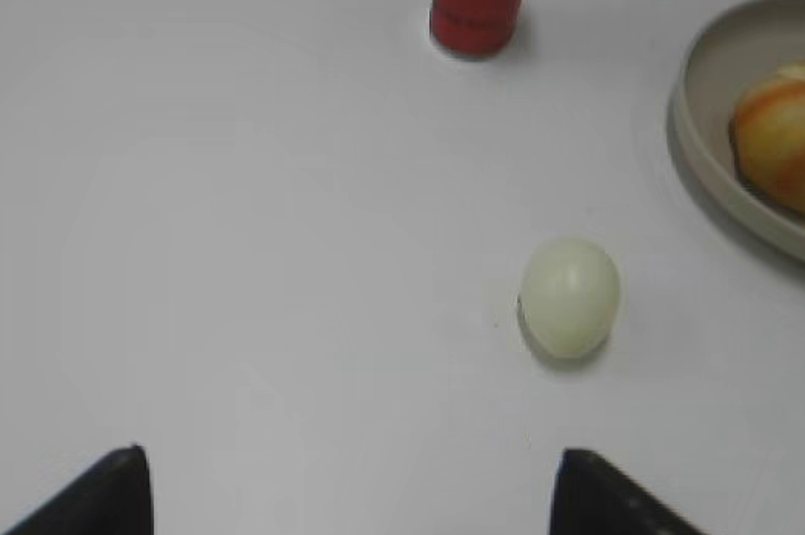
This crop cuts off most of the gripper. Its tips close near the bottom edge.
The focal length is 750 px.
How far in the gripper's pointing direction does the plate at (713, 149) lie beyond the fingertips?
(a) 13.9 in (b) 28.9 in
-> a
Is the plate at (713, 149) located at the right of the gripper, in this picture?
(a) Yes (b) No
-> a
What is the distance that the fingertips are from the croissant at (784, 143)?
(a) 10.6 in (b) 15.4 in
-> b
